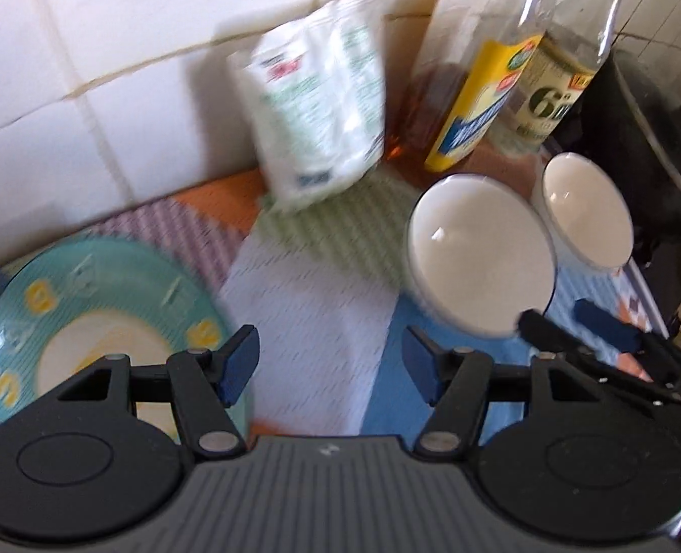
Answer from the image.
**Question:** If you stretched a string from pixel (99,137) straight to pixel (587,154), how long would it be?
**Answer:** 0.51 m.

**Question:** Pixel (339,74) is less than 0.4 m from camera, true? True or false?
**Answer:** True.

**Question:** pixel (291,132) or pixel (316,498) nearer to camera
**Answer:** Pixel (316,498).

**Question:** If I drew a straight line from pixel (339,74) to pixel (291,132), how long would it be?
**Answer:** 0.05 m.

